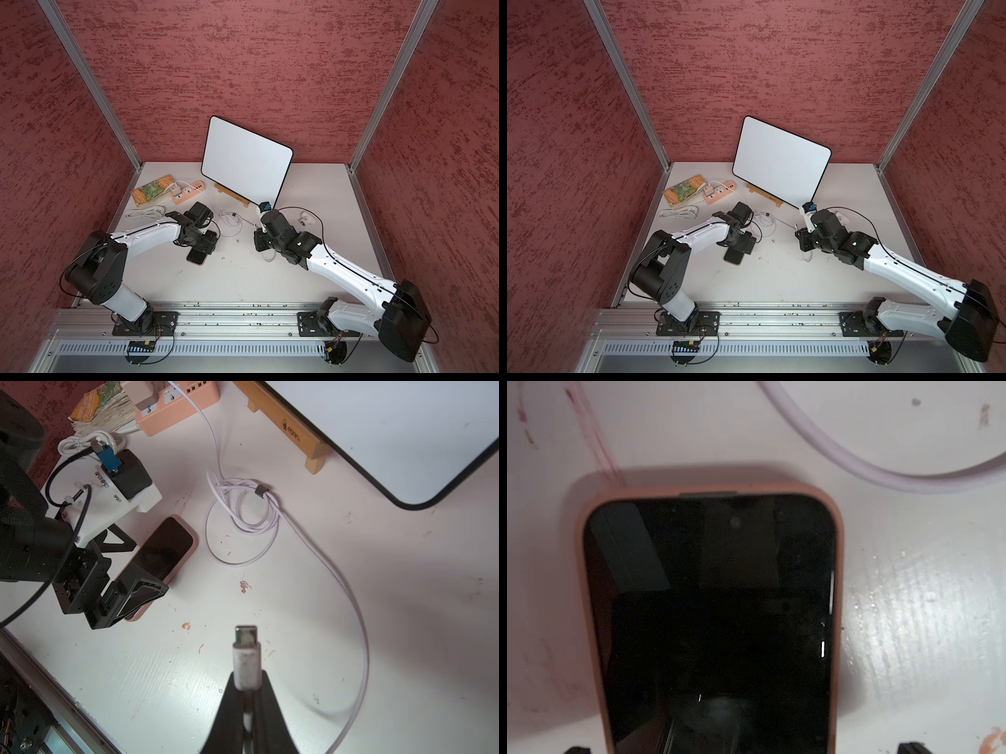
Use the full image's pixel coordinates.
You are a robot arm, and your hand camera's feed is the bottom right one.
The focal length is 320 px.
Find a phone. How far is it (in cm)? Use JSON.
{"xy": [711, 618], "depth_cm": 9.6}
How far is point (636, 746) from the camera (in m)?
0.107
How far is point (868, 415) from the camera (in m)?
0.093
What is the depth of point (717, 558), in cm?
9.2
